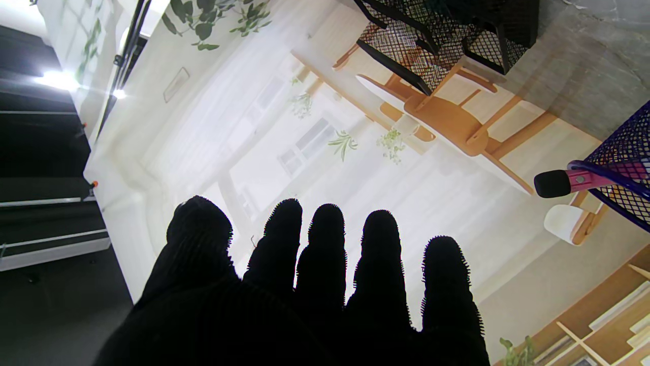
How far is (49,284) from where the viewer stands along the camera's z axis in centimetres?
245.4

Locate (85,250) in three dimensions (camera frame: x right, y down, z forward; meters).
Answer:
(-2.324, 0.639, 2.743)

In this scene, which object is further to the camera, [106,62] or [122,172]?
[106,62]

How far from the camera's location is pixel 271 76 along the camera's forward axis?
0.79 m

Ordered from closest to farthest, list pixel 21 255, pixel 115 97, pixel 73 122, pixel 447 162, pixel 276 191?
pixel 447 162 < pixel 276 191 < pixel 115 97 < pixel 21 255 < pixel 73 122

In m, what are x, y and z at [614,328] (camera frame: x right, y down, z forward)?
(0.361, 0.173, 0.329)

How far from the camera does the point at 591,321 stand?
1.118 feet

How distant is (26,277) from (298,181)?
3.21m

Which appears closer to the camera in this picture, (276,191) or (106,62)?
(276,191)

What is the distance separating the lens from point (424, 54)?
29.1 centimetres

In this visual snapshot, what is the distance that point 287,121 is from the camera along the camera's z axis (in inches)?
28.84

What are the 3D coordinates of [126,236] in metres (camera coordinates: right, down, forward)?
(-0.667, 0.173, 0.961)

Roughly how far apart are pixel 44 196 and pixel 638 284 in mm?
4054

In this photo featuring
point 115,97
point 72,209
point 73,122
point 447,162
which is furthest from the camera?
point 73,122

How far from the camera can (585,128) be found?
0.38 m

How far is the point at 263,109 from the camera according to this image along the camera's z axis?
2.582 ft

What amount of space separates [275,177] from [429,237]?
372mm

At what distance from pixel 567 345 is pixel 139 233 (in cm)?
108.2

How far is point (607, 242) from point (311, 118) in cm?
57.1

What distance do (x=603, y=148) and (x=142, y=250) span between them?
1063mm

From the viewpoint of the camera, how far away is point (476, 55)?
0.30m

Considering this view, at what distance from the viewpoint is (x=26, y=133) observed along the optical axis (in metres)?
2.94

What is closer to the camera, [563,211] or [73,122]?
[563,211]
